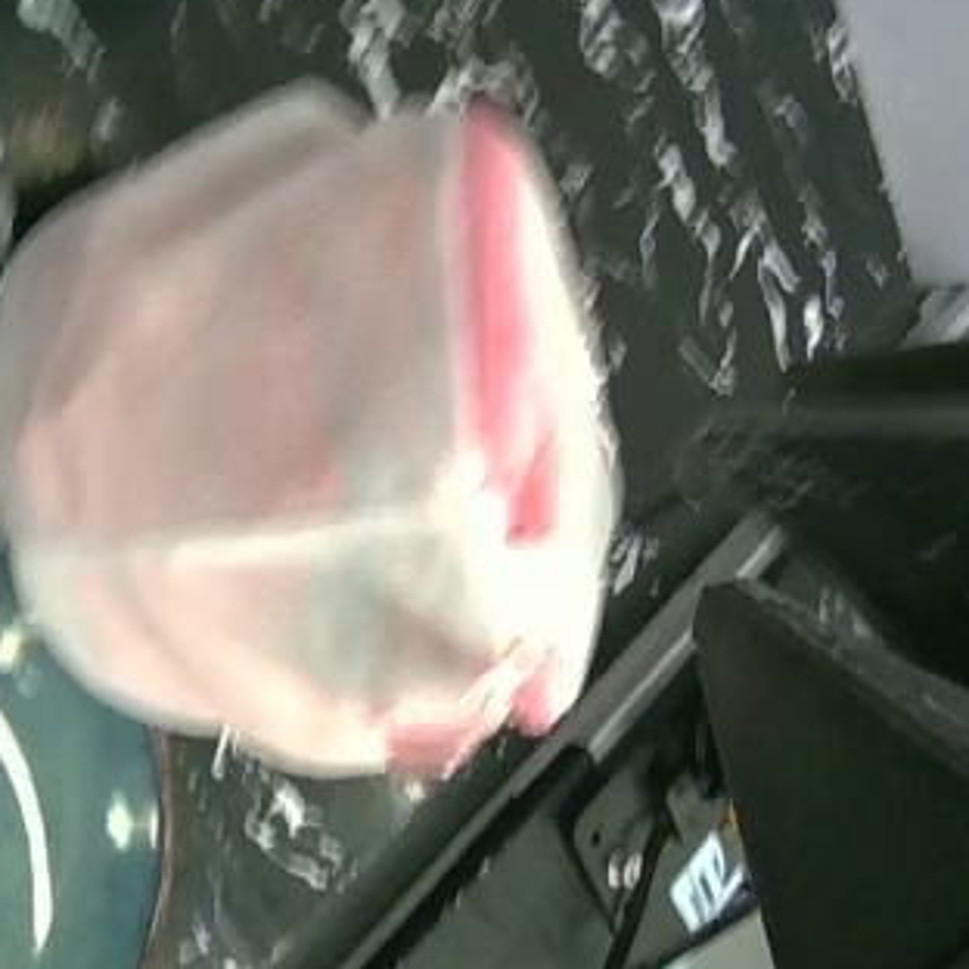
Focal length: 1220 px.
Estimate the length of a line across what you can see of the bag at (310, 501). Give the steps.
Physical span ~ 16.3 cm
Endpoints: (229, 116), (368, 776)
Span in pixels = sqrt((368 - 229)**2 + (776 - 116)**2) = 674 px
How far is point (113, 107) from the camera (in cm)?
35.1
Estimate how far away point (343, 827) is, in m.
0.417
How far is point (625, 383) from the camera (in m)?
0.495
